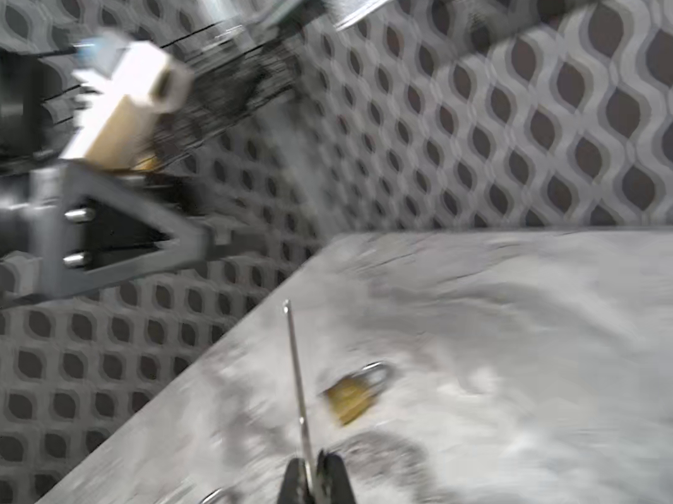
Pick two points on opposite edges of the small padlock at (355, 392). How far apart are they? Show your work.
True span ~ 7.7 cm
Edges: (332, 410), (390, 366)
Apparent span = sqrt((390 - 332)**2 + (410 - 366)**2) = 73 px
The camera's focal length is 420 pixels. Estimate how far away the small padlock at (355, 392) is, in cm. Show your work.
Distance from the camera = focal length * true span / apparent span = 420 * 7.7 / 73 = 44.3 cm
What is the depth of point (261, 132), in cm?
85.2
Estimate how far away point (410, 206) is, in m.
0.732
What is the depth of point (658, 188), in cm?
44.3
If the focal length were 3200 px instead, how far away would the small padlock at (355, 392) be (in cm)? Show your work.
Distance from the camera = focal length * true span / apparent span = 3200 * 7.7 / 73 = 337.5 cm
